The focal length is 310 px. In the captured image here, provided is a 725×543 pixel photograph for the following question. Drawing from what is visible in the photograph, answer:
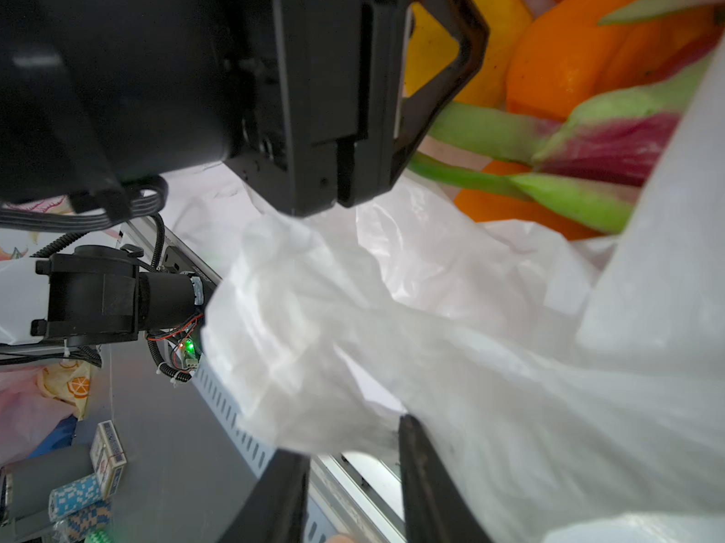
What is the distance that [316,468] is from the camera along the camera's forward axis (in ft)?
0.865

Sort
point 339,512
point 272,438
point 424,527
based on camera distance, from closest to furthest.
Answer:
point 424,527
point 272,438
point 339,512

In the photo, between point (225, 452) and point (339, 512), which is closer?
point (339, 512)

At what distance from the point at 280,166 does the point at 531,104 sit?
0.119 metres

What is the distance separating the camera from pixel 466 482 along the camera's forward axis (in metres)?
0.093

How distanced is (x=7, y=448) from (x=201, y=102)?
0.758 metres

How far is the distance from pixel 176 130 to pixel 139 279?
1.059ft

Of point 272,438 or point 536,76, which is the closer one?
point 272,438

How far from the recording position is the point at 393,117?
80 millimetres

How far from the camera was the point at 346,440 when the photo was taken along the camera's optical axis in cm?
9.8

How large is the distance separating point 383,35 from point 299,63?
0.071 feet

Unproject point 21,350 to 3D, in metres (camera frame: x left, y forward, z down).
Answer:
(0.268, 0.233, 0.058)

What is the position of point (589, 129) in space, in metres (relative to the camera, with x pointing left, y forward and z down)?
(-0.068, 0.093, -0.040)

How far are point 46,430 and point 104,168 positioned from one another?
76.9 centimetres

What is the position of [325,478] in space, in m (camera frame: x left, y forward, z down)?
(0.031, 0.258, 0.158)

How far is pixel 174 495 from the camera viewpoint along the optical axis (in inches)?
15.11

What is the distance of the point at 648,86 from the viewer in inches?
3.44

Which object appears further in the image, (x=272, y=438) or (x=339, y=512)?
(x=339, y=512)

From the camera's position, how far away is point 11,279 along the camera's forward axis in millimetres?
233

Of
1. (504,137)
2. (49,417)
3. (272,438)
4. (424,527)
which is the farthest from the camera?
(49,417)

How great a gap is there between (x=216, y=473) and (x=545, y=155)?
1.330ft

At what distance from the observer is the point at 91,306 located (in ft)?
0.870

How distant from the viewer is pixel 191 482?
36.5 centimetres
